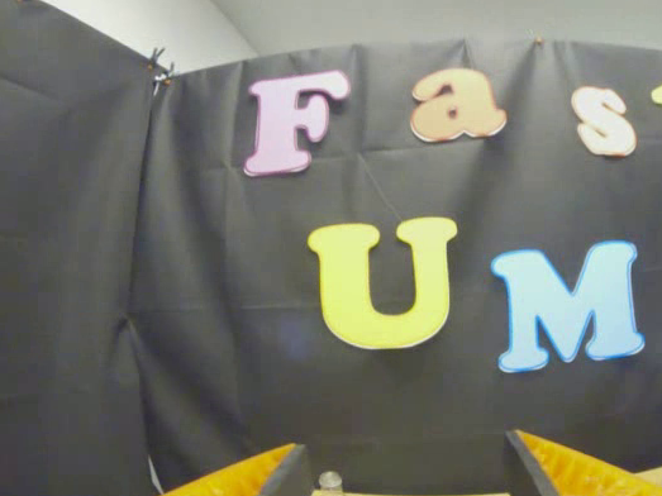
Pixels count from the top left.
How far is the surface at column 175, row 423 away from the surface at column 512, row 391, in millimetres? Roughly is fine. Say it as you would aloud. Nine hundred seven millimetres.
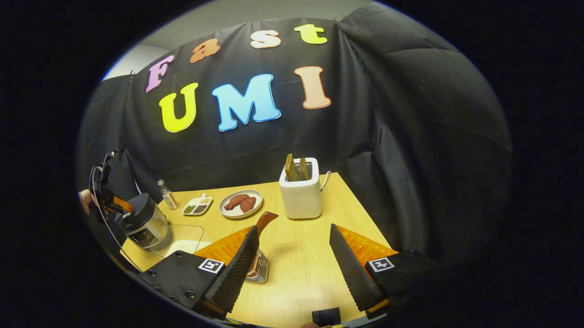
How far is the surface at column 365, row 221 away from the surface at column 304, row 152, in millimetres? Roughly is fine. Say it as you would aloud. Five hundred forty-eight millimetres.
